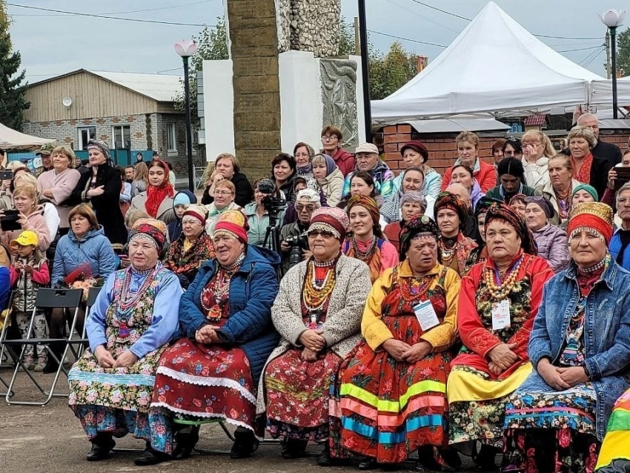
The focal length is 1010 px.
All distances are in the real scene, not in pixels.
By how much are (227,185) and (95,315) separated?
2.44 m

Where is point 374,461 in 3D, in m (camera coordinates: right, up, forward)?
(0.37, -1.39, 6.22)

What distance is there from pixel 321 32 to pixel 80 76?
38.9 meters

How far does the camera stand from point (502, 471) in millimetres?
5637

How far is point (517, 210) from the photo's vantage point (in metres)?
7.07

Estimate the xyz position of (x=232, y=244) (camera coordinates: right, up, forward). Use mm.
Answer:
(-569, -54, 6953)

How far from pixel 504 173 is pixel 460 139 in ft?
3.86

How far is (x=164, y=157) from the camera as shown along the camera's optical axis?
46781 millimetres

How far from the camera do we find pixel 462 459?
6.41m

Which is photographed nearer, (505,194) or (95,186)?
(505,194)

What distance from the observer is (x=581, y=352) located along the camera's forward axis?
5633 mm

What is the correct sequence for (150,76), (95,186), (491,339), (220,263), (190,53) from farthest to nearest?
1. (150,76)
2. (190,53)
3. (95,186)
4. (220,263)
5. (491,339)

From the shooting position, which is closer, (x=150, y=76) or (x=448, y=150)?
(x=448, y=150)

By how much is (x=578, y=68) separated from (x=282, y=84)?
20.8ft

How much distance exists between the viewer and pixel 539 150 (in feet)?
31.8

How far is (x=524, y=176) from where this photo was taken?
8.61 meters

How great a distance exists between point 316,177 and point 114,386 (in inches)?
141

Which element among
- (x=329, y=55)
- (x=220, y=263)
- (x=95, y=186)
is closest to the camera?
(x=220, y=263)

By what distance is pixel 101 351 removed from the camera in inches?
270

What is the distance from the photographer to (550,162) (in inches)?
320

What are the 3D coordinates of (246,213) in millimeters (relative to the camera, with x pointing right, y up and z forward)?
(-617, 203, 9086)

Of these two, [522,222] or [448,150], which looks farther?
[448,150]

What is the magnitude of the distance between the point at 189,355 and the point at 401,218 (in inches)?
96.2
